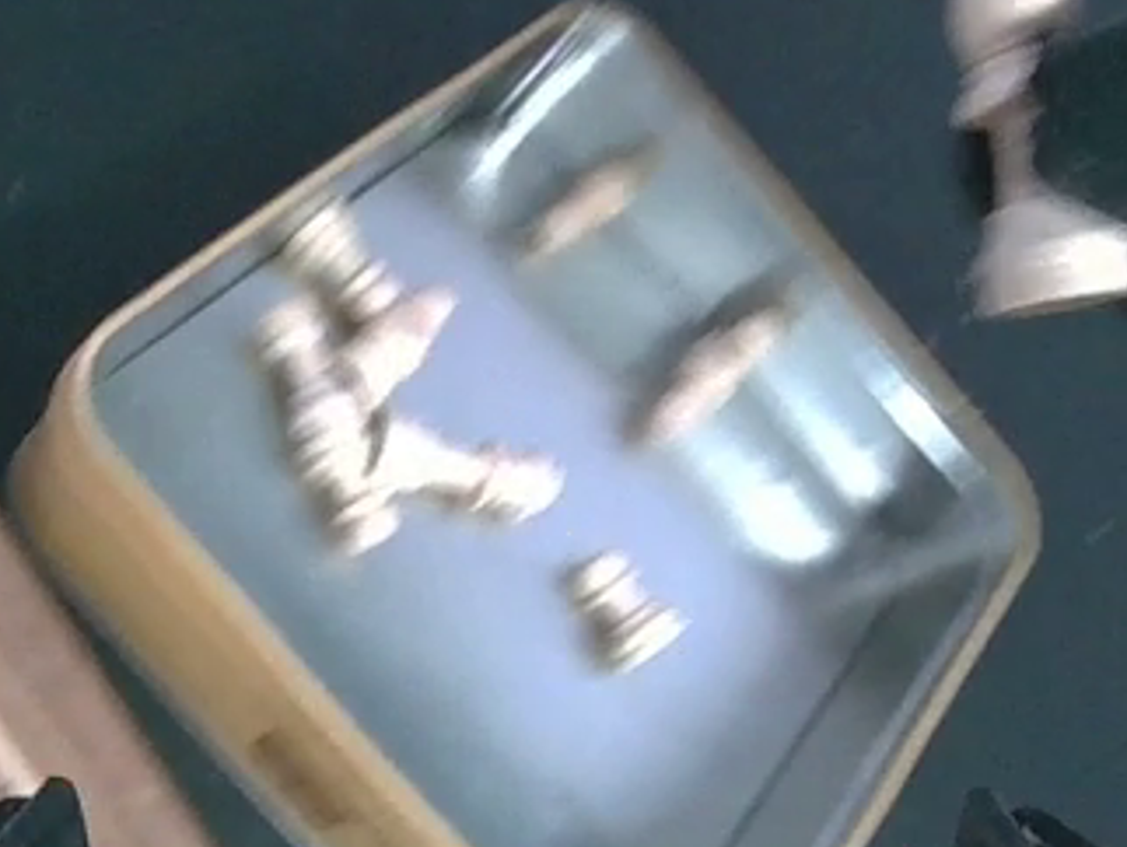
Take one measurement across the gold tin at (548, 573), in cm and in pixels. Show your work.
Real size ≈ 19.4 cm
Edges: (271, 814), (873, 294)
Size in pixels = √((873 - 271)² + (814 - 294)²) = 795 px
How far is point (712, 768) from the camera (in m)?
0.34
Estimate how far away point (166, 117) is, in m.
0.34
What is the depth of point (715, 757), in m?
0.34
